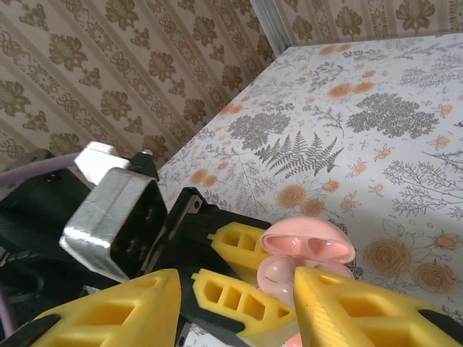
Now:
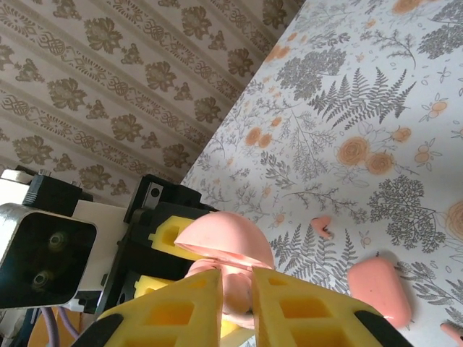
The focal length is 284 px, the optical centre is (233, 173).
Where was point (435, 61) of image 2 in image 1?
[358, 134]
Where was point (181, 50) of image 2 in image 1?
[143, 87]
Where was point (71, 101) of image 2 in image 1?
[10, 105]
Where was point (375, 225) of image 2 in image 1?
hidden
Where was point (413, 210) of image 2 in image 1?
hidden
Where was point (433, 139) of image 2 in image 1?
[355, 191]
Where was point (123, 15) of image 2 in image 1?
[93, 41]
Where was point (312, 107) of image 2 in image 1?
[258, 157]
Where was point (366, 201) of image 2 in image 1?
hidden
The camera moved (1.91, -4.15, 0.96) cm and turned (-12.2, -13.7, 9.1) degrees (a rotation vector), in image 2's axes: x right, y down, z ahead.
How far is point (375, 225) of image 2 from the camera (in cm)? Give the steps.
In image 1: hidden, so can't triangulate
Depth by eye ≈ 29.3 cm
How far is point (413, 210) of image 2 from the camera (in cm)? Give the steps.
In image 1: hidden, so can't triangulate
Depth by eye ≈ 27.1 cm
